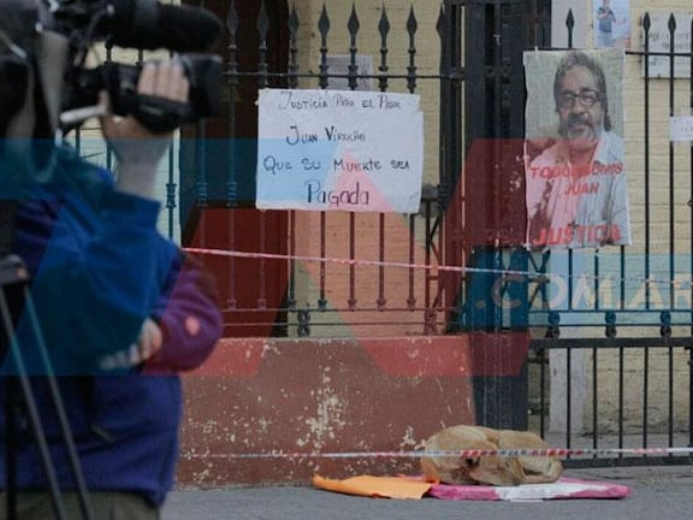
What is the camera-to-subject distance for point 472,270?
47.9 feet

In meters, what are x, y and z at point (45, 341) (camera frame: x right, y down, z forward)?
(-0.51, 0.14, 5.00)

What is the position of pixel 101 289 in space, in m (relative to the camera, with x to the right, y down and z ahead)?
(-0.40, 0.05, 4.81)

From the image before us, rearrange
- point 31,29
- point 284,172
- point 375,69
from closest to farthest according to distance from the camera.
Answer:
point 31,29 < point 284,172 < point 375,69

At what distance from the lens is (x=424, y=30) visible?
61.1 ft

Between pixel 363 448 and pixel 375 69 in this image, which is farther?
pixel 375 69

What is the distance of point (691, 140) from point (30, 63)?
1043 centimetres

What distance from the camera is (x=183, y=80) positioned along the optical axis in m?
4.68

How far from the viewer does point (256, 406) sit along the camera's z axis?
13.7m

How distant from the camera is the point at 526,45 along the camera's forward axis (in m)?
14.7

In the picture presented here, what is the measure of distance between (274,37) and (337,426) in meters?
6.10

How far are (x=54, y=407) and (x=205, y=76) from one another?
0.67 metres

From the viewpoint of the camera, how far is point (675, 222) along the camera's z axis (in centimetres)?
1784

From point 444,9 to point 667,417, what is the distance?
4.18 metres

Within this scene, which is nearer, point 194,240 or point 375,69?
point 194,240

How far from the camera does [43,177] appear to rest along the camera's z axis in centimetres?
491

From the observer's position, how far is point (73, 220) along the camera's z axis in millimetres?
5220

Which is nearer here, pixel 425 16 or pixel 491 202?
pixel 491 202

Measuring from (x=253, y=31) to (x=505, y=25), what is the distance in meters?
4.88

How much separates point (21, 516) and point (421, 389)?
358 inches

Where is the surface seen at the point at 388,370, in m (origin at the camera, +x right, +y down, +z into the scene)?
(0.20, 0.52, 14.05)

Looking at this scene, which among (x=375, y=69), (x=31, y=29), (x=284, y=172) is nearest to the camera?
(x=31, y=29)

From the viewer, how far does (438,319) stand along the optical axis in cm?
1463
